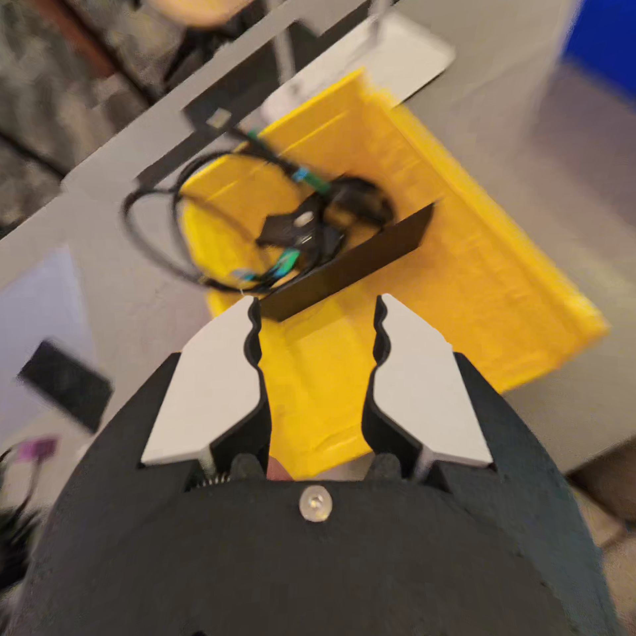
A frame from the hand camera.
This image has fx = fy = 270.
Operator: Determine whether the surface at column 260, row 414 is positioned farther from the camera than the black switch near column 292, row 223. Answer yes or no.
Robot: No.
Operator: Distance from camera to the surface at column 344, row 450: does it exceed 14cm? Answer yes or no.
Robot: Yes.
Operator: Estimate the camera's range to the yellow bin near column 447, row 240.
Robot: 23.5cm.
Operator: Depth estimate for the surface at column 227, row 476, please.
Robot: 6.8cm.
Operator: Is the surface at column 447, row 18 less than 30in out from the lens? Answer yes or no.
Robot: Yes.
